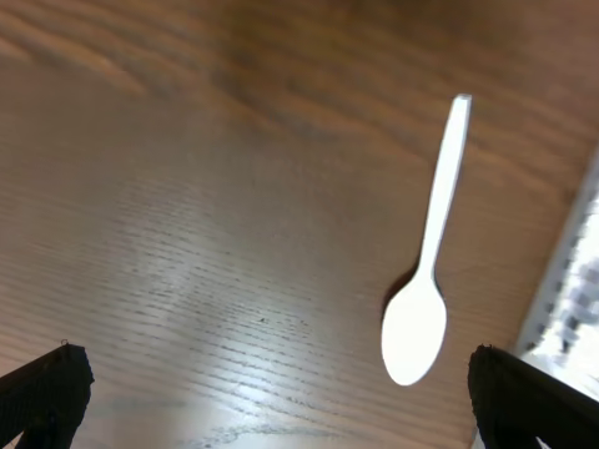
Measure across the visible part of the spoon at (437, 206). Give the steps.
Physical size ≈ 17.1 cm
Edge pixels: (402, 385), (460, 95)
Size in the image = √((460 - 402)² + (385 - 95)²) = 296 px
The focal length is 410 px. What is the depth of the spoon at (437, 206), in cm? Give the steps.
Depth = focal length · physical size / size in the image = 410 · 17.1 / 296 = 23.7 cm
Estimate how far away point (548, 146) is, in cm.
22.5
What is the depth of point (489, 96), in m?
0.218
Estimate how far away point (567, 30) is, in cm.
21.1
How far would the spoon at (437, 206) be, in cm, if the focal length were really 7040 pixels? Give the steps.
Depth = focal length · physical size / size in the image = 7040 · 17.1 / 296 = 406.7 cm
